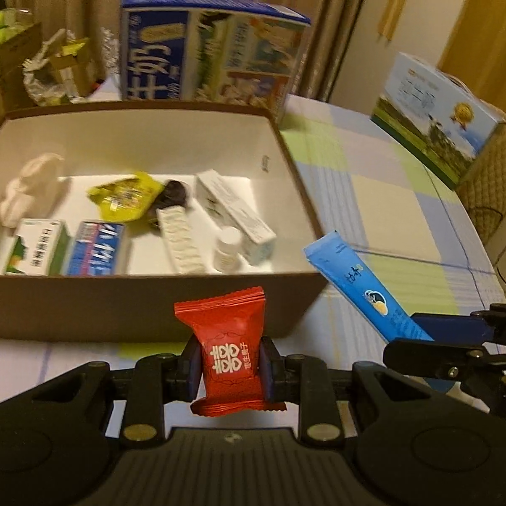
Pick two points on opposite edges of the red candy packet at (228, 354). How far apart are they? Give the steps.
Physical size ≈ 5.8 cm
Edges: (218, 296), (238, 411)
Size in the image = √((238 - 218)² + (411 - 296)²) = 117 px
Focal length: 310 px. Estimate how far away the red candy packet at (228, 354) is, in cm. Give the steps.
Distance = focal length · physical size / size in the image = 310 · 5.8 / 117 = 15.4 cm
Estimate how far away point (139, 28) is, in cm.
31.2
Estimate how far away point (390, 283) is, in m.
0.38
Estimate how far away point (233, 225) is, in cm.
35.1
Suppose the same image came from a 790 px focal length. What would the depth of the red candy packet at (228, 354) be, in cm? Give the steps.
Distance = focal length · physical size / size in the image = 790 · 5.8 / 117 = 39.2 cm
